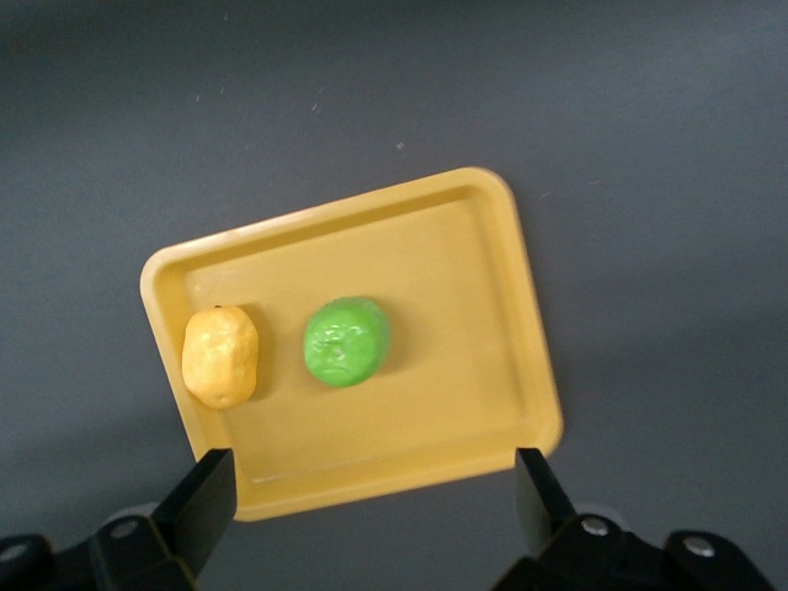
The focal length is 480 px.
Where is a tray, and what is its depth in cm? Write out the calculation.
Location: (461, 394)
Endpoints: (175, 398), (536, 304)
Size in the image = √((536 − 175)² + (398 − 304)²) = 373 px
Actual size ≈ 32.0 cm
Depth = focal length × actual size / size in the image = 480 × 32.0 / 373 = 41.2 cm
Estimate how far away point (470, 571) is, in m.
0.462
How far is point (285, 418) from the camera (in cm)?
44.6
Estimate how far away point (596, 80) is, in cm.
39.3
